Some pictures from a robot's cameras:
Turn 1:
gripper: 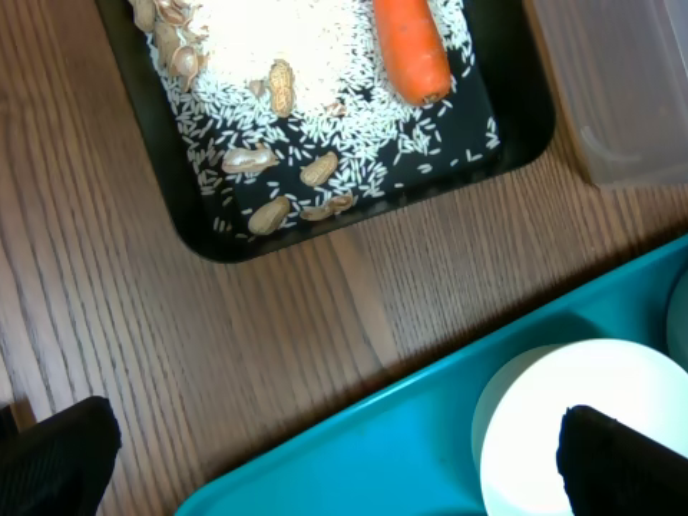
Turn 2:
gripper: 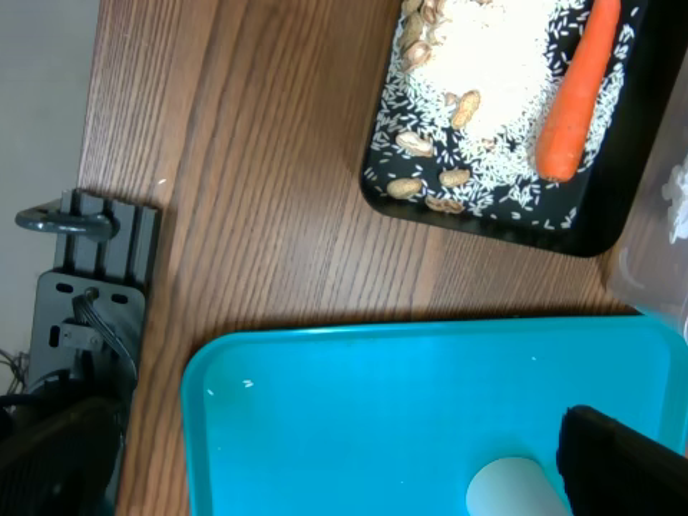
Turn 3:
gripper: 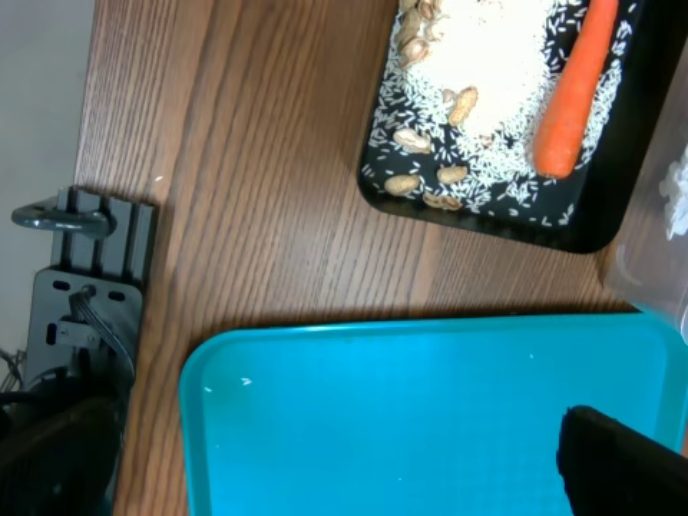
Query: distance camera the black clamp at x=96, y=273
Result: Roughly 31 centimetres
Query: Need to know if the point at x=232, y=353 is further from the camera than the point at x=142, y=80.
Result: Yes
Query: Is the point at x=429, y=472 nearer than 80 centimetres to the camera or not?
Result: Yes
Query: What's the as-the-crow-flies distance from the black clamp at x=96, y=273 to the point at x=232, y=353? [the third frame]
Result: Roughly 11 centimetres
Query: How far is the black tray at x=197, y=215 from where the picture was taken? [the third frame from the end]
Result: Roughly 24 centimetres
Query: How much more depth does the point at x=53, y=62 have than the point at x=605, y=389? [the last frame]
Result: Roughly 61 centimetres
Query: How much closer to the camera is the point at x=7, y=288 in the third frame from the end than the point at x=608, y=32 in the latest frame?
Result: 7 centimetres
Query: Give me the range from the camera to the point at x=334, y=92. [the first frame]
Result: Roughly 25 centimetres
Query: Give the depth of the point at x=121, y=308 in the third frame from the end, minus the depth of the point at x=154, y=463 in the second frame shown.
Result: -12 centimetres
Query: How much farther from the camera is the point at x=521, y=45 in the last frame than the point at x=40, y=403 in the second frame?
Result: 5 centimetres
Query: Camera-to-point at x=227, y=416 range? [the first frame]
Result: Roughly 25 centimetres
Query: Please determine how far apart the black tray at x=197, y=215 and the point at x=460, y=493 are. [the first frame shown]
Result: Roughly 21 centimetres
